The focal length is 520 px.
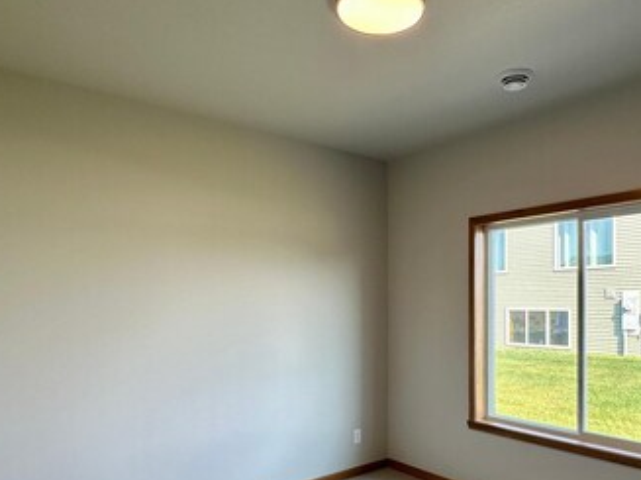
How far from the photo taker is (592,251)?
116 inches

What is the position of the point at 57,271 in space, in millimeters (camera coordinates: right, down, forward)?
(-1393, 200, 2986)

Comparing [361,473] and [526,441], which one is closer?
[526,441]

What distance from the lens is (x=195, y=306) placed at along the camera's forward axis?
3.42 meters

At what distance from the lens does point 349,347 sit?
4096 millimetres

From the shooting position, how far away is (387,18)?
220 cm

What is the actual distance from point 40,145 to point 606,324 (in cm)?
332

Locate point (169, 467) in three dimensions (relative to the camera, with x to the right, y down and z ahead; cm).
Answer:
(-91, 142, 316)

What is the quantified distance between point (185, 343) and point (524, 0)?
263 centimetres

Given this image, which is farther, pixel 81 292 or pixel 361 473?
pixel 361 473

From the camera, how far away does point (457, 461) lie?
354 cm

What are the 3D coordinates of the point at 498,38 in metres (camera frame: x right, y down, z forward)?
(0.84, -0.91, 2.44)

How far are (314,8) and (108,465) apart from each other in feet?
8.63

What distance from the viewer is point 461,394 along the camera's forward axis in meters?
3.60

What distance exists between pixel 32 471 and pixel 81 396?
0.43 m

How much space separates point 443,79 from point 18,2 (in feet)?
6.41

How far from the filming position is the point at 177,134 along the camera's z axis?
3481 mm

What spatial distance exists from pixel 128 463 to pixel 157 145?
1911 millimetres

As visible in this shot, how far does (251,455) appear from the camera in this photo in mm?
3488

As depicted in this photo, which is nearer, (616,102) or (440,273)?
(616,102)

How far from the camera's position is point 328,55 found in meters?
2.70
